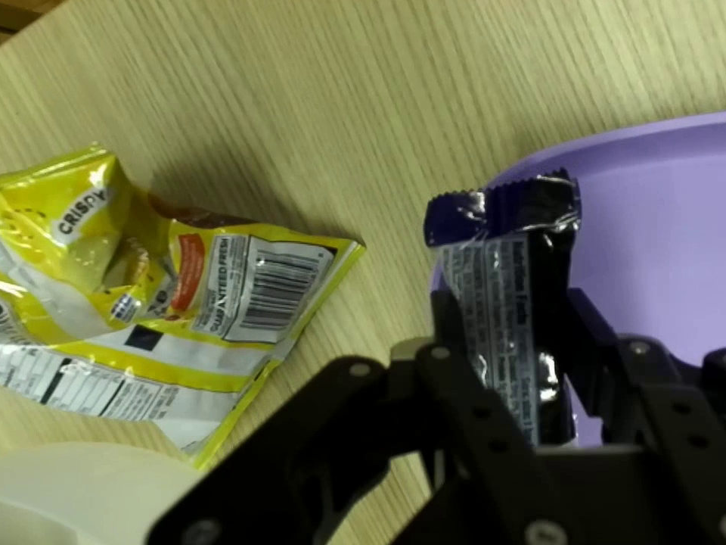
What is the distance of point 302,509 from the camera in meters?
0.09

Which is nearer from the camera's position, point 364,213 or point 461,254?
point 461,254

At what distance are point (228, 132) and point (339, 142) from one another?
0.05 meters

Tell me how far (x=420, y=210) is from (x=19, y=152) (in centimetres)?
18.7

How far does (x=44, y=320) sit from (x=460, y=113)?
0.17 metres

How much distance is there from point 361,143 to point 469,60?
0.05 metres

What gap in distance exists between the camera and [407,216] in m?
0.23

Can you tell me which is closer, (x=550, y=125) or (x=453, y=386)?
(x=453, y=386)

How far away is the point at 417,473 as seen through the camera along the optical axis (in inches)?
10.08

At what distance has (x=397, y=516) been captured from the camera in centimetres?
26.4

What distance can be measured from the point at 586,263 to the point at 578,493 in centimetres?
14.4

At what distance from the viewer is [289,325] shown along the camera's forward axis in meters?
0.23

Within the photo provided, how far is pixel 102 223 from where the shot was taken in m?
0.19

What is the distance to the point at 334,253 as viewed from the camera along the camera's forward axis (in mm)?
225

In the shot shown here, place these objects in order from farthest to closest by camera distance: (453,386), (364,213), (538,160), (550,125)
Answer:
(364,213) → (550,125) → (538,160) → (453,386)

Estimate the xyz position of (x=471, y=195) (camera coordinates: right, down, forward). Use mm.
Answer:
(31, -22, 153)

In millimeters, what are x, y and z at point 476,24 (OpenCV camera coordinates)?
(42, -92, 202)

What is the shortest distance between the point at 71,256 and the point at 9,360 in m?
0.04

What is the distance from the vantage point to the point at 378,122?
0.723 feet

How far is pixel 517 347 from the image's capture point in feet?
0.51

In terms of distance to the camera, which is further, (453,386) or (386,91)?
(386,91)

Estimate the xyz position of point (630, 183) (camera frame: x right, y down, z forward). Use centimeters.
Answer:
(10.0, -3.3, 19.9)

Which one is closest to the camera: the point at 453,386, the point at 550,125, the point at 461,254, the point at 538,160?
the point at 453,386
